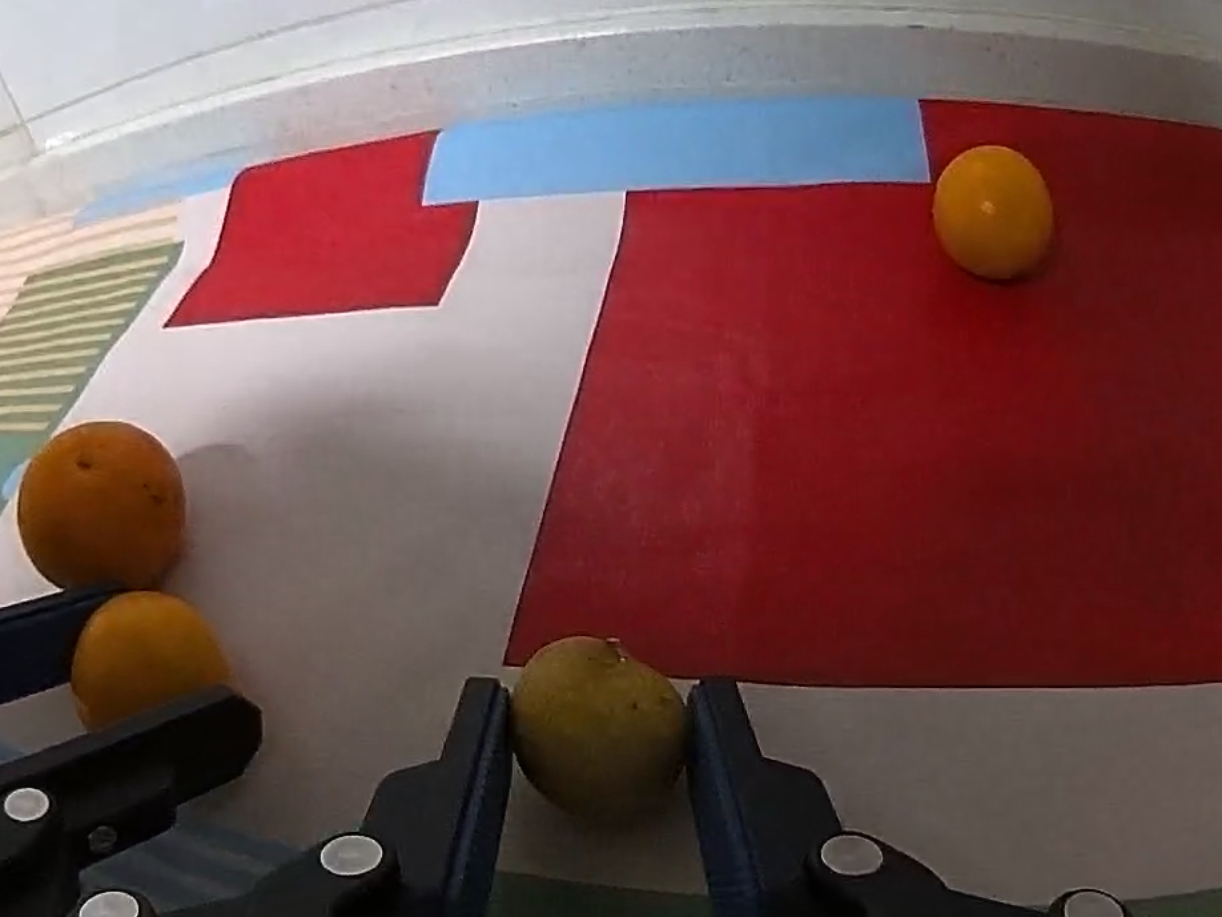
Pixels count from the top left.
Prompt: Planning a pinch grasp on the dull yellow-green fruit seen at (603, 730): how wide is it (m)? Just the number.
Response: 0.028

Prompt: Pick the farther one: the small orange seen at (993, 217) or the dull yellow-green fruit seen at (603, 730).
Response: small orange

Prompt: What distance separates the dull yellow-green fruit seen at (603, 730) from the small orange seen at (993, 217) (m)? Just the number.
Response: 0.149

